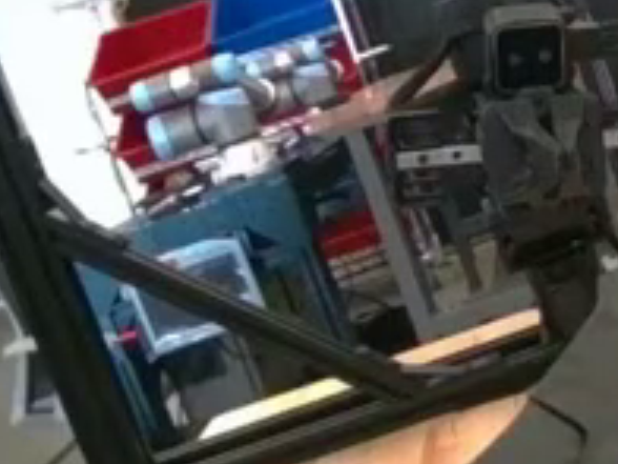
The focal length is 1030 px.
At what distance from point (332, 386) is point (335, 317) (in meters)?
1.888

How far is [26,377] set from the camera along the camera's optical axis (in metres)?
3.188

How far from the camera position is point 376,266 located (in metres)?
3.480

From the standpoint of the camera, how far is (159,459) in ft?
2.873

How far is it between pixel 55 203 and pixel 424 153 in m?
0.318

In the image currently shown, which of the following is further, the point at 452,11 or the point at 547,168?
the point at 452,11

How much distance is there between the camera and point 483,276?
3248mm

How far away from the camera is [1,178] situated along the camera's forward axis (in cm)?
79.8

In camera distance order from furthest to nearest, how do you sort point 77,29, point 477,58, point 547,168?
point 77,29 → point 477,58 → point 547,168

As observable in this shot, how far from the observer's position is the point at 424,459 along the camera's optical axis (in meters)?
0.718

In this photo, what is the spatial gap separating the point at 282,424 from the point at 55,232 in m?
0.228

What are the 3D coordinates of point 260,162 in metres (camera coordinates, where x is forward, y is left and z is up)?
(2.710, 0.111, 0.180)

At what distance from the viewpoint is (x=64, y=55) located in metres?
5.285

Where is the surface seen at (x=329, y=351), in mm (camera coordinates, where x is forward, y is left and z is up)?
(787, -19, -88)

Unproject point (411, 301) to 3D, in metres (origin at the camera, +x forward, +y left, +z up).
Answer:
(2.876, -0.291, -0.191)

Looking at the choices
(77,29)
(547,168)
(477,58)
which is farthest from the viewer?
(77,29)

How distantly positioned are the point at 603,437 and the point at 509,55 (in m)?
0.571

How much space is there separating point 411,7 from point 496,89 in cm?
420.7

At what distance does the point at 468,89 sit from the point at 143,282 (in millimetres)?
286

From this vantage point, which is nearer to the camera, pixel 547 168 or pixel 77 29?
pixel 547 168

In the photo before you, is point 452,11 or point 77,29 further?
point 77,29

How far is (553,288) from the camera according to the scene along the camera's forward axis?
0.752 m

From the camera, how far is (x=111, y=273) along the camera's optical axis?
0.806 meters
